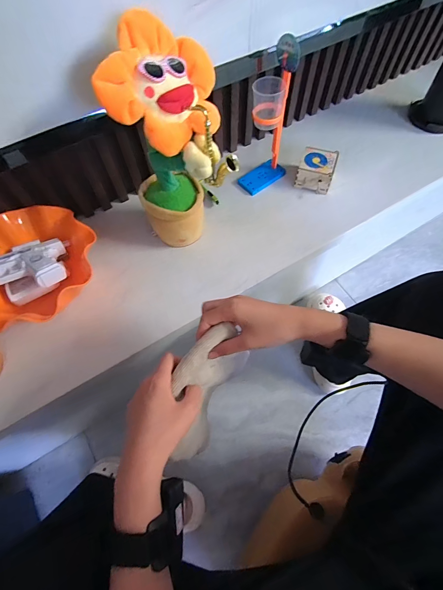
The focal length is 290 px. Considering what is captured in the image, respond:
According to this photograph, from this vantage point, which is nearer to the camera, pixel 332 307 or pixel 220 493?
pixel 220 493

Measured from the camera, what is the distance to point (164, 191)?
1.595 ft

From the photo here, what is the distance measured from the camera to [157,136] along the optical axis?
34.9 centimetres

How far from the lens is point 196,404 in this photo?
12.07 inches

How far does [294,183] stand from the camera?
2.083 feet

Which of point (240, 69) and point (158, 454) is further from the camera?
point (240, 69)

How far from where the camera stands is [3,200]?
0.49 metres

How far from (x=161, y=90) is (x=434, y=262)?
37.53 inches

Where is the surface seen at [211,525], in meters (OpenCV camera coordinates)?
(-0.022, 0.503, 0.640)

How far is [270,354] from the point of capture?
0.78 meters

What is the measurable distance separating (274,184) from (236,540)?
77.7 centimetres

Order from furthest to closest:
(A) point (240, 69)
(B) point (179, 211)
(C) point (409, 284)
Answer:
(A) point (240, 69)
(B) point (179, 211)
(C) point (409, 284)

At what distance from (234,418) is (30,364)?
477 mm

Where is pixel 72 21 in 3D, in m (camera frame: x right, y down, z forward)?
(-0.188, -0.345, 0.370)

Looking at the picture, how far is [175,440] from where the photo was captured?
0.931 feet

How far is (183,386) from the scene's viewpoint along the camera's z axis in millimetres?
326

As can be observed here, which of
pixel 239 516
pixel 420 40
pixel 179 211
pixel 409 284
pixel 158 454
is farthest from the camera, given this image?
pixel 420 40

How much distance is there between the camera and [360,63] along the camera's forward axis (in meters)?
0.71

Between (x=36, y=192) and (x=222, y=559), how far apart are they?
81.0 centimetres

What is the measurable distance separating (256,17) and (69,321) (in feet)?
1.86

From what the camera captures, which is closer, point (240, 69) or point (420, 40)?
point (240, 69)

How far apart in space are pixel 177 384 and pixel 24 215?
0.43 m

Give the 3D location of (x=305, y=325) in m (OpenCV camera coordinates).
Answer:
(0.090, 0.033, 0.313)
